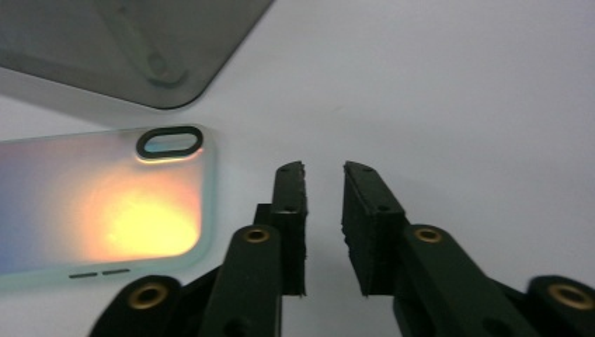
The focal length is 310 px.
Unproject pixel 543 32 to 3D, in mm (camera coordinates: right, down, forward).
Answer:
(171, -94, 209)

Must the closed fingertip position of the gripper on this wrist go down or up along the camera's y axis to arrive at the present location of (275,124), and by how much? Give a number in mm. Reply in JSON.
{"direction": "up", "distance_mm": 33}

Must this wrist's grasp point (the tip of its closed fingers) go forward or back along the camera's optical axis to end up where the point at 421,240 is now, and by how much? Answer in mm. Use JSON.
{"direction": "back", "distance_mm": 43}

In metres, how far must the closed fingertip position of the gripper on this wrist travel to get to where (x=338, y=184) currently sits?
0.037

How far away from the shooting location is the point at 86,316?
0.118 metres

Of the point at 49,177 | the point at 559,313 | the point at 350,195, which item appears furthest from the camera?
the point at 49,177

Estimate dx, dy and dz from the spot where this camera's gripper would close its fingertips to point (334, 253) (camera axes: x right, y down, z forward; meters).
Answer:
(0.007, 0.027, 0.017)

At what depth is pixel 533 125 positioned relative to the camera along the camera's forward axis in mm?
164

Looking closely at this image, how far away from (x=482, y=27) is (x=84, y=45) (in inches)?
9.83

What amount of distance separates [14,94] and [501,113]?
29.3 centimetres

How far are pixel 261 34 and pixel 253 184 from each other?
4.92 inches

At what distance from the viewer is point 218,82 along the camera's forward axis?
0.625ft

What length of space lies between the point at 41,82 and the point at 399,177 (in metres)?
0.229

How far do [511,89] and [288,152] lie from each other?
5.50 inches

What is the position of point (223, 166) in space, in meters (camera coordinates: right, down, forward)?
(-0.037, -0.001, 0.155)

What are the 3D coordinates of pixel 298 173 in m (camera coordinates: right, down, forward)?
(0.001, 0.001, 0.097)

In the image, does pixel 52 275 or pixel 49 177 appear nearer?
pixel 52 275

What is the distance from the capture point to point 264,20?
0.745ft

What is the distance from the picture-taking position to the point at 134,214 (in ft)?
0.464

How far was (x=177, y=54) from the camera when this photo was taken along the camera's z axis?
0.153m

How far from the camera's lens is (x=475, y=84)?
18.3cm

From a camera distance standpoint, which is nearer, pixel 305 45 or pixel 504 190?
pixel 504 190

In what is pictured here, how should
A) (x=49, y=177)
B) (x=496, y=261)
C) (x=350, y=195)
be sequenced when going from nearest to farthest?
(x=350, y=195) → (x=496, y=261) → (x=49, y=177)

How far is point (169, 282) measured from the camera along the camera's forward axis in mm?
61

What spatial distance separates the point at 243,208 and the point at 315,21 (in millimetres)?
157

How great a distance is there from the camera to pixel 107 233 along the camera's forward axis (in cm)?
13.6

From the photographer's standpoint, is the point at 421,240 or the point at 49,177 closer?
the point at 421,240
